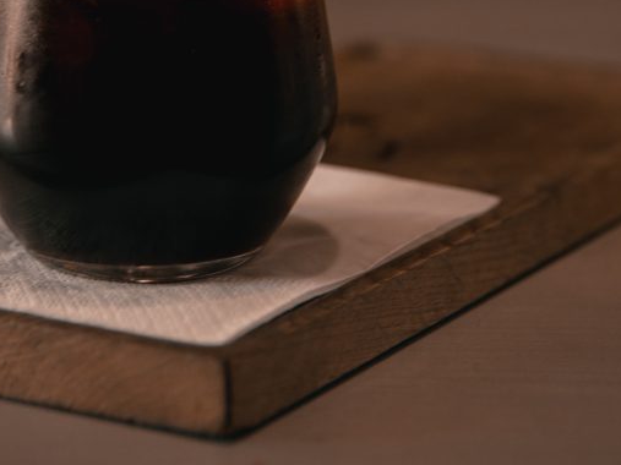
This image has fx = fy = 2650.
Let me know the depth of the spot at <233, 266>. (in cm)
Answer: About 58.3 centimetres
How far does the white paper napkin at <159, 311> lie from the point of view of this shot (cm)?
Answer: About 55.5 centimetres
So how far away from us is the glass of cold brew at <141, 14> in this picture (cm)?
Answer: About 55.5 centimetres
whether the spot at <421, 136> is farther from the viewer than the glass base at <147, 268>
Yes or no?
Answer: Yes
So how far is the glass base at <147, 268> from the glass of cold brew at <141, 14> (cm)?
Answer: About 5.8 centimetres
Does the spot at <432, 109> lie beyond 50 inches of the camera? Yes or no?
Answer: No
